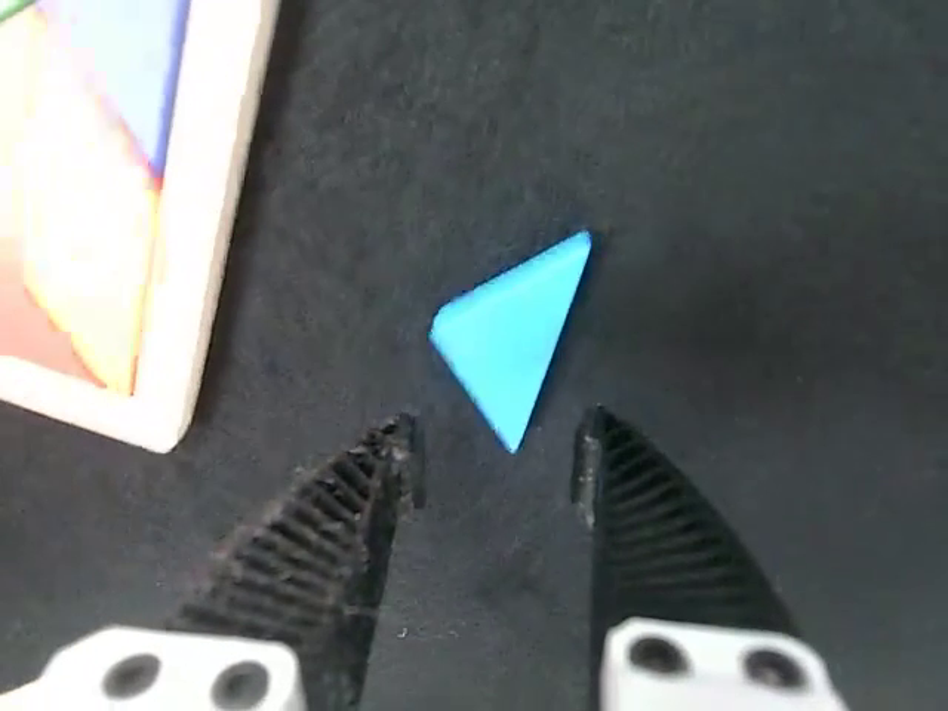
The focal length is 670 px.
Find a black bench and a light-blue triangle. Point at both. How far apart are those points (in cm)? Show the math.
Black bench: pixel (770, 178), depth ≈ 12.8 cm
Light-blue triangle: pixel (511, 334), depth ≈ 13.7 cm
Difference across the image ≈ 5.7 cm
Depth difference = 13.7 - 12.8 = 0.9 cm
Total distance = sqrt(difference across the image^2 + depth difference^2) = sqrt(5.7^2 + 0.9^2) = 5.8 cm
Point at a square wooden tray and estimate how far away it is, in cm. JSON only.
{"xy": [208, 224], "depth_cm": 13.2}
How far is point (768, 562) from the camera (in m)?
0.174
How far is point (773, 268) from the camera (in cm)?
13.6
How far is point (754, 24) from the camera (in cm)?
11.6
